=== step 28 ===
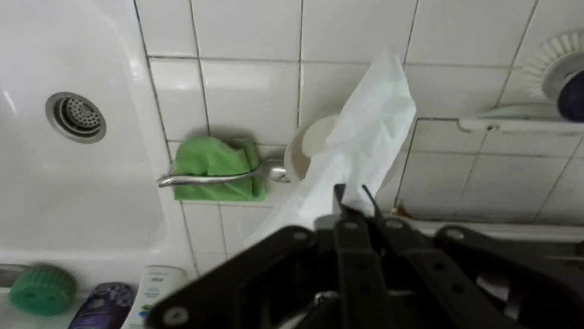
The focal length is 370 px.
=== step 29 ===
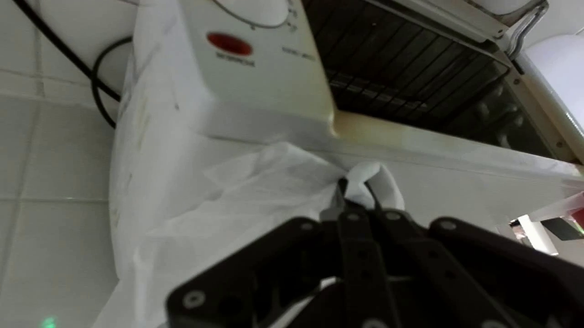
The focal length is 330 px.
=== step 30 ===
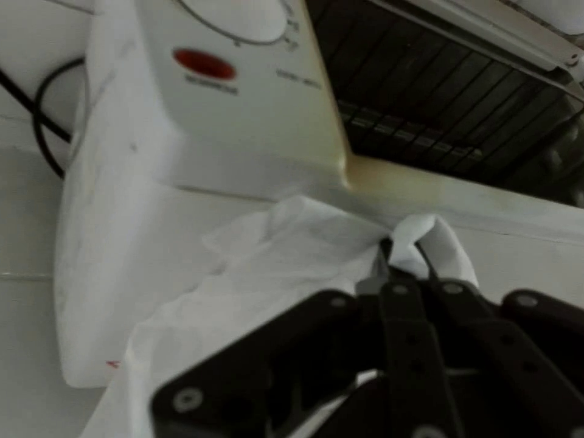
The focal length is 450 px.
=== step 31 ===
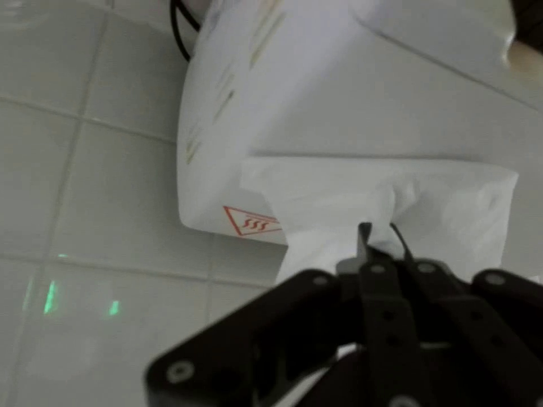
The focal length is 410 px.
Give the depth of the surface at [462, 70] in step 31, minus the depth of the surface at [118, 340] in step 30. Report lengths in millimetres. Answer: -72 mm
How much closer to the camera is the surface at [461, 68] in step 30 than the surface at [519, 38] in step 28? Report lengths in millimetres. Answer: 72 mm
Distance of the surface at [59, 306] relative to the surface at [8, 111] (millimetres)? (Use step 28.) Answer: 382 mm
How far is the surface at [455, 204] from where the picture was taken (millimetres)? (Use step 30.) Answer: 160 mm
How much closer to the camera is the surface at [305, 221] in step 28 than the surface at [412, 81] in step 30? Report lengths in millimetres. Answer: 143 mm
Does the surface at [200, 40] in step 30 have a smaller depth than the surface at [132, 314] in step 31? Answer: Yes
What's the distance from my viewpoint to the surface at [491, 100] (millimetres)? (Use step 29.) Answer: 356 mm
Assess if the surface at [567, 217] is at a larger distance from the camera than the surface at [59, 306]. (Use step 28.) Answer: No
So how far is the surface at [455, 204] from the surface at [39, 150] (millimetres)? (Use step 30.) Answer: 342 mm
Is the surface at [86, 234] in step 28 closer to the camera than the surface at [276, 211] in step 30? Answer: No
